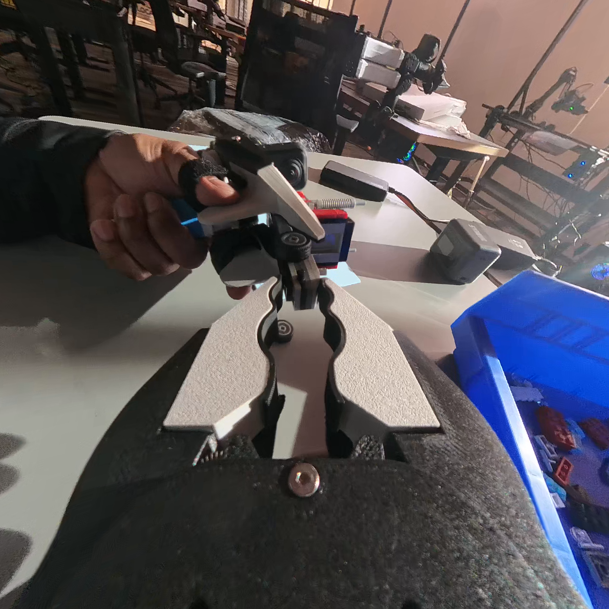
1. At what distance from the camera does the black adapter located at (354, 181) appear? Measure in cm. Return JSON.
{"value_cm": 47.2}
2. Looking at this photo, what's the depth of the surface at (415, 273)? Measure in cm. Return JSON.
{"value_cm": 35.0}
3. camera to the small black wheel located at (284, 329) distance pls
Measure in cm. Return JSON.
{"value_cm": 22.3}
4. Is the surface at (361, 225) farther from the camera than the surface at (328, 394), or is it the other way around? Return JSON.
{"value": "surface at (361, 225)"}
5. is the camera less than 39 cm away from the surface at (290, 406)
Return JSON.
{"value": true}
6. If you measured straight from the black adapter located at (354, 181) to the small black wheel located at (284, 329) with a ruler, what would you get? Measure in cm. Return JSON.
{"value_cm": 36.9}
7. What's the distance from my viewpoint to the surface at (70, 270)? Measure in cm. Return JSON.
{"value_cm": 21.8}
